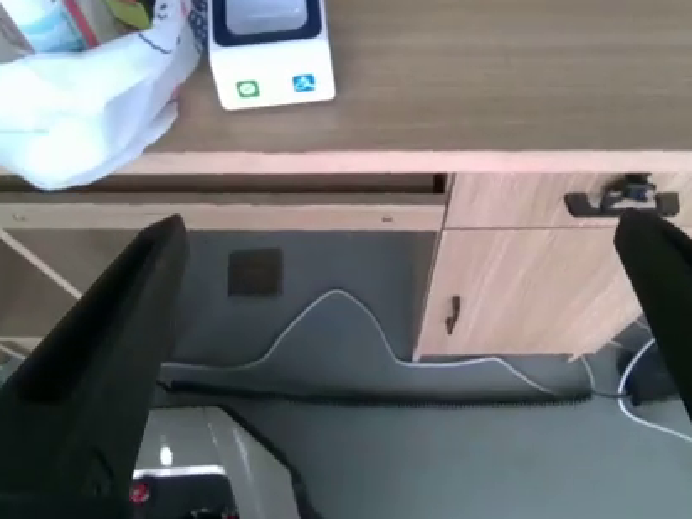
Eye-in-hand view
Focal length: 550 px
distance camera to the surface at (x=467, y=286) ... 70.0 cm
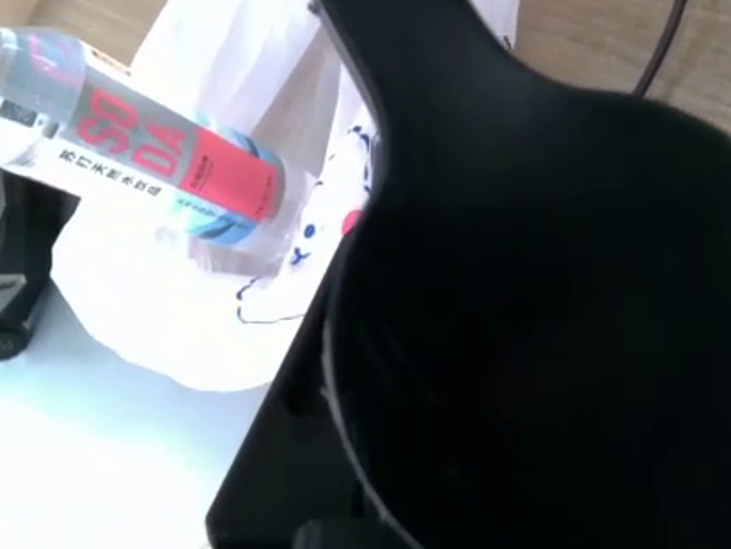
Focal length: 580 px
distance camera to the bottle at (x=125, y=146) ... 24.0 cm
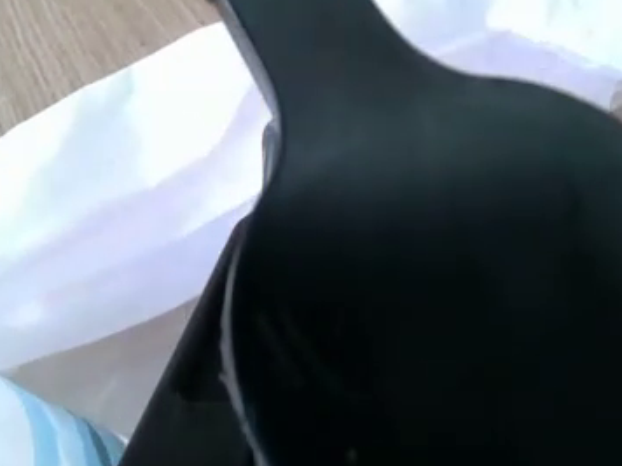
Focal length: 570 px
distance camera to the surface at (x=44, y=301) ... 20.8 cm
